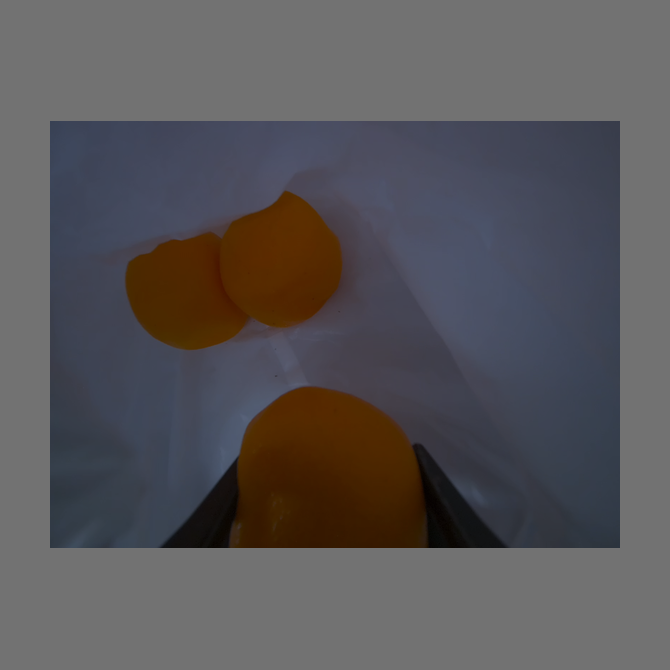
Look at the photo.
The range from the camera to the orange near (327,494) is 6.6 centimetres.
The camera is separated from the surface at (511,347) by 13.1 centimetres.
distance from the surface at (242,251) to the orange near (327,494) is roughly 11.9 centimetres
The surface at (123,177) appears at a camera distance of 26.9 centimetres.
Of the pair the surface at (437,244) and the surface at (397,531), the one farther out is the surface at (437,244).
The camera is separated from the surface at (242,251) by 13.3 centimetres.
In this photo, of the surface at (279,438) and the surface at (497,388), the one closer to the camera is the surface at (279,438).
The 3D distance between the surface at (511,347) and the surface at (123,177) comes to 41.3 centimetres.
